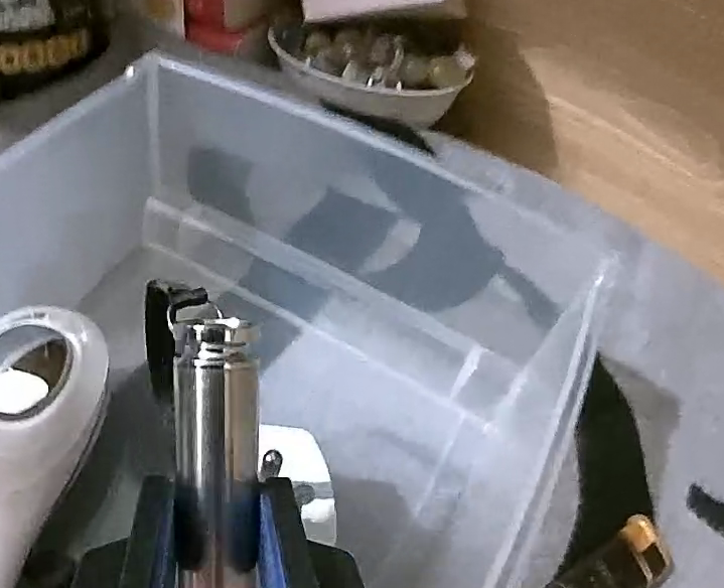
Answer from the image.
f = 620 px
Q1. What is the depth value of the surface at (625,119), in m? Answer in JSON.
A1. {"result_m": 0.334}

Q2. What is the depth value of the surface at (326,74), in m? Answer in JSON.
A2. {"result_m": 0.289}

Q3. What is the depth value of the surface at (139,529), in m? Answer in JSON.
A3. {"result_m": 0.090}

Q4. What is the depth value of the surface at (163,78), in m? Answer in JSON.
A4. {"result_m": 0.194}

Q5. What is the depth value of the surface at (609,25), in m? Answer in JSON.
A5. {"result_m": 0.307}

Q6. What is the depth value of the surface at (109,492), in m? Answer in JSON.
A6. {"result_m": 0.165}

